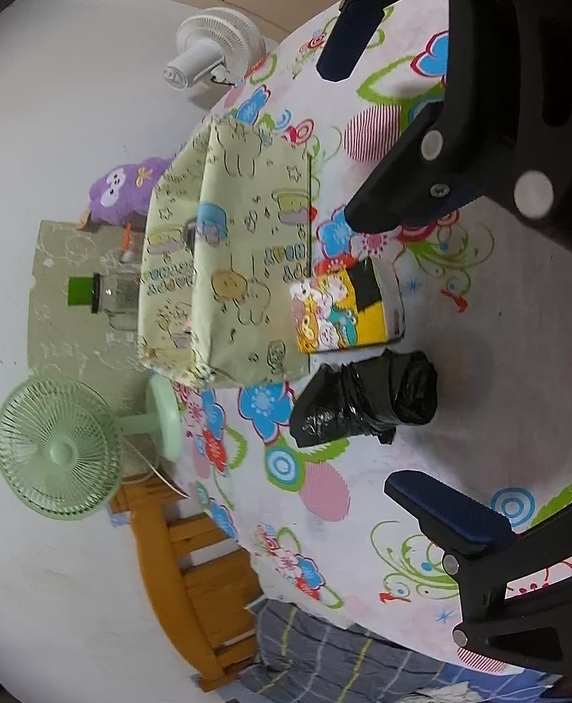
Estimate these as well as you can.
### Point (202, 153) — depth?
20.9 centimeters

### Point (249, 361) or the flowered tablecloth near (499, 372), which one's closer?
the flowered tablecloth near (499, 372)

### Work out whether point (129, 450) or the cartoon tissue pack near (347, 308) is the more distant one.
point (129, 450)

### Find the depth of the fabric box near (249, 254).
18.7 centimeters

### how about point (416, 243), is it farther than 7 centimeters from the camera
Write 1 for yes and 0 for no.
1

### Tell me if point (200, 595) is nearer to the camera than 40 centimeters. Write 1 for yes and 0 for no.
0

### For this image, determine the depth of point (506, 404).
12.6 centimeters

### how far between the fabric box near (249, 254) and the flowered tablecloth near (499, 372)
16.4 centimeters

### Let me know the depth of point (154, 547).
55.1 centimeters

